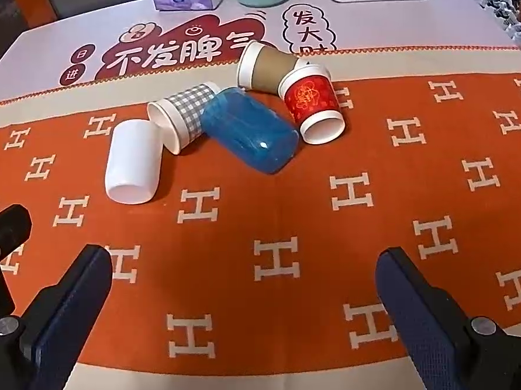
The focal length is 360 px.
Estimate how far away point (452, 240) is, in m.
0.34
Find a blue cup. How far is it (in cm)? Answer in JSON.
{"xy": [244, 126], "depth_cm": 40.7}
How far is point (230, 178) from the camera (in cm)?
42.9
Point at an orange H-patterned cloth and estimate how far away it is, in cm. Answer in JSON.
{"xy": [244, 339], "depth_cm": 31.1}
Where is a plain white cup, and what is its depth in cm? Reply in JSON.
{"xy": [134, 163], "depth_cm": 40.2}
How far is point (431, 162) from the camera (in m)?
0.40
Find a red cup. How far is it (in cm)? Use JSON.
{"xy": [309, 97], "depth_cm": 41.3}
